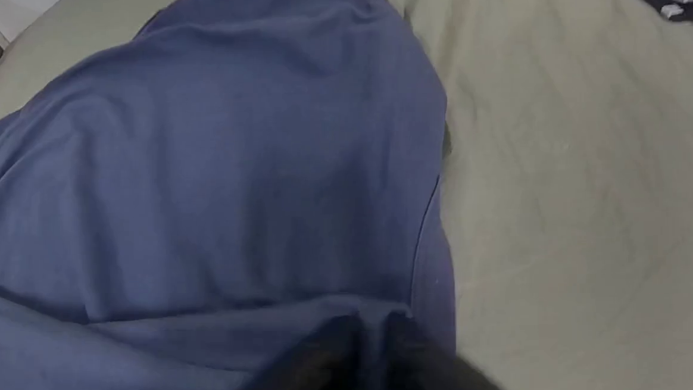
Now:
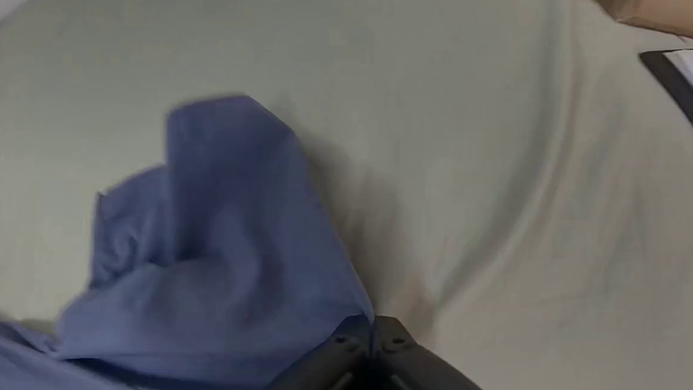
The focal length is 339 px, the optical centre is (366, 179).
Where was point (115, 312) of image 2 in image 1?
[163, 102]
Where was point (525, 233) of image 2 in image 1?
[454, 13]
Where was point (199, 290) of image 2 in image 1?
[231, 66]
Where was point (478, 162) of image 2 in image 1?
out of view
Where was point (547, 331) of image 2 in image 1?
[480, 55]
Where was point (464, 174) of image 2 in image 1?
out of view
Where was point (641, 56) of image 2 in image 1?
out of view
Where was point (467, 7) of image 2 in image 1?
out of view
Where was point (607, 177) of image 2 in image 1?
out of view
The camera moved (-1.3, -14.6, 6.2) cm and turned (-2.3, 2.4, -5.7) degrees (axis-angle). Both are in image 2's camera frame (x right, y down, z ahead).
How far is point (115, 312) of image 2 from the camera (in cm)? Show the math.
Same point in image 1: (163, 102)
Lens distortion: too large to triangulate
Depth ≈ 13.7 cm
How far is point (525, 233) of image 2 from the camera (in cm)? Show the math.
Same point in image 1: (454, 13)
Lens distortion: too large to triangulate
Depth ≈ 15.3 cm
